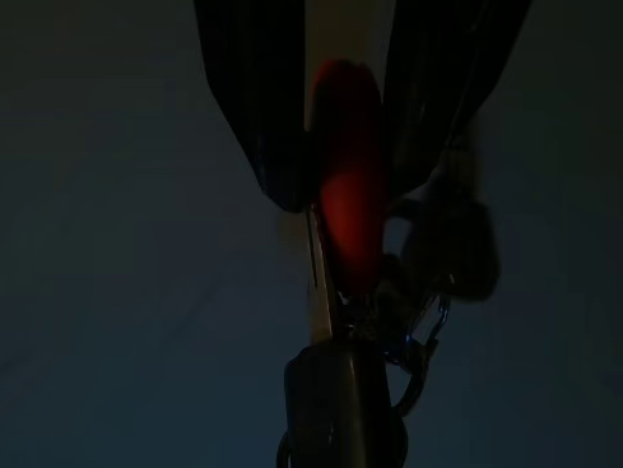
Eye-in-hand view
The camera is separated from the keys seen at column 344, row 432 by 0.082 m.
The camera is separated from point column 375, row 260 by 0.090 m.
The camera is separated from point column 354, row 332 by 0.090 m.
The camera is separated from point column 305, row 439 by 0.087 m.
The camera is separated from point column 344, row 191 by 0.085 m.
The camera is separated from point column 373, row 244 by 0.088 m.
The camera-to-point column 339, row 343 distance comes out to 0.087 m.
